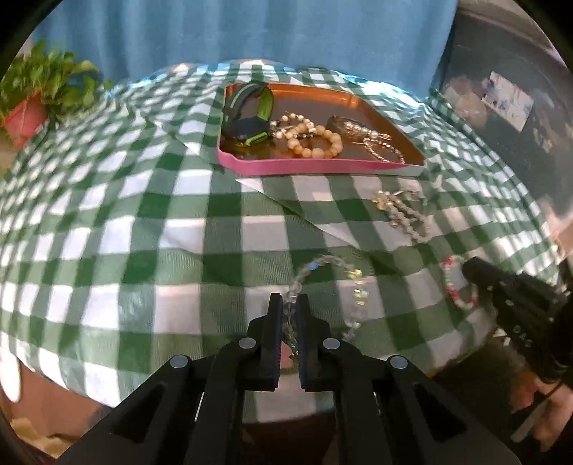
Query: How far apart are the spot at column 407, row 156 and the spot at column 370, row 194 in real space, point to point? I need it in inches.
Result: 5 inches
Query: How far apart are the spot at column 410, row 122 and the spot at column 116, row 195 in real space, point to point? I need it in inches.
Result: 19 inches
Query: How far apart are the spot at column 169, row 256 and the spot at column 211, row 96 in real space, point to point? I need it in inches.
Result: 11 inches
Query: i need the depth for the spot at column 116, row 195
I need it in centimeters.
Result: 16 centimeters
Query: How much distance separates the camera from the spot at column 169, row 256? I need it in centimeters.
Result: 13 centimeters
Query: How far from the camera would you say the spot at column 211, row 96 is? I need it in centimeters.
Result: 28 centimeters
